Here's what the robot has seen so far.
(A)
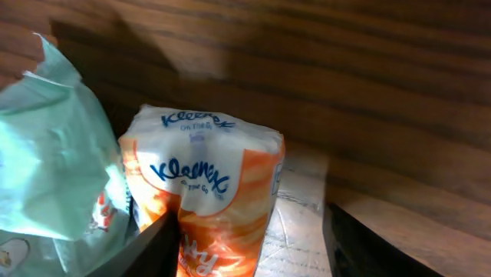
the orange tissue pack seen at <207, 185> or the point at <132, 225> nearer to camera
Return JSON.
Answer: {"value": "orange tissue pack seen at <207, 185>"}
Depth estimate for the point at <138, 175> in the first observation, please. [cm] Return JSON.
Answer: {"value_cm": 8.4}
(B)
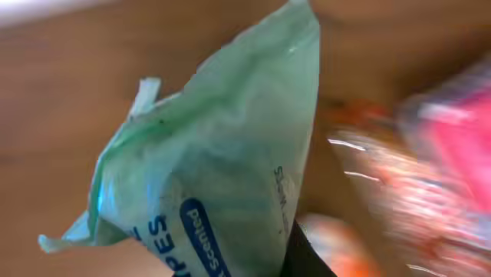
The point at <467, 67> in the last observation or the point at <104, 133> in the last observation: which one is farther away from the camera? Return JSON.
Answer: {"value": "point at <467, 67> in the last observation"}
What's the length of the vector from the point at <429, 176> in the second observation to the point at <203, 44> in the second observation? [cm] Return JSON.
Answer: {"value_cm": 22.3}
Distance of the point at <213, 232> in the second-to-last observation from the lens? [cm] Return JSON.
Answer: {"value_cm": 8.2}
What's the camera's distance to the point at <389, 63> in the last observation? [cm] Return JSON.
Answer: {"value_cm": 22.9}
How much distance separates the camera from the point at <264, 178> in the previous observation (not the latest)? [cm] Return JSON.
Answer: {"value_cm": 8.1}
